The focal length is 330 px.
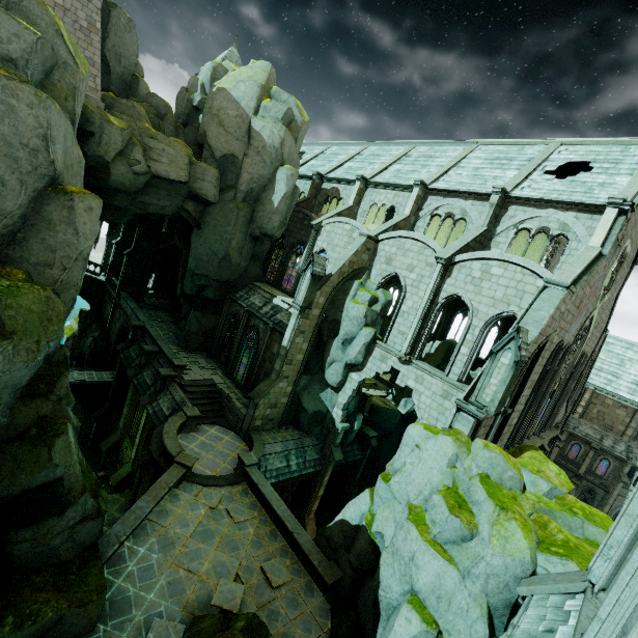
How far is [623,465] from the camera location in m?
32.9

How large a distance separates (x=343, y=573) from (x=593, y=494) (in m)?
34.5

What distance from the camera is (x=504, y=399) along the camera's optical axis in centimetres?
1294

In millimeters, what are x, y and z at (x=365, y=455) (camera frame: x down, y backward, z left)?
(11130, -27184, -3792)

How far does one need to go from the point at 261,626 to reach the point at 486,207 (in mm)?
23206

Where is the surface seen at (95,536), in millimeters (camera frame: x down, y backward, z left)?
(7451, -11403, 7648)

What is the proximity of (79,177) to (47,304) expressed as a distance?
6543 mm

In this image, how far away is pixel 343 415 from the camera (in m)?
23.6

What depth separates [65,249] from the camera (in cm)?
1177

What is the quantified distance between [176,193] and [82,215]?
1290cm

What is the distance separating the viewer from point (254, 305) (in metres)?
26.2

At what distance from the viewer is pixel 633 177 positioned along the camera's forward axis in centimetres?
1799

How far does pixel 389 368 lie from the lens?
2113 centimetres

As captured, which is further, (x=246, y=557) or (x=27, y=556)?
(x=246, y=557)

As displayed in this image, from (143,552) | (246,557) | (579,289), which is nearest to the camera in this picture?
(143,552)

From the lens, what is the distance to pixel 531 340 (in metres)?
13.6

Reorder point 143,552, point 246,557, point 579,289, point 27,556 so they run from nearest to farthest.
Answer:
1. point 27,556
2. point 143,552
3. point 246,557
4. point 579,289

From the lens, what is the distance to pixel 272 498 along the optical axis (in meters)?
17.0

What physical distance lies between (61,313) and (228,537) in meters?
11.6

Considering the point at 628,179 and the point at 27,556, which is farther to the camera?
the point at 628,179

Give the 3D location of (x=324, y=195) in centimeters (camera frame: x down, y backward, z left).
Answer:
(-1219, -3258, -50)

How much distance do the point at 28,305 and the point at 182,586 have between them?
434 inches

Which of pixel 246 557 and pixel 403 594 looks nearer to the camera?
pixel 403 594
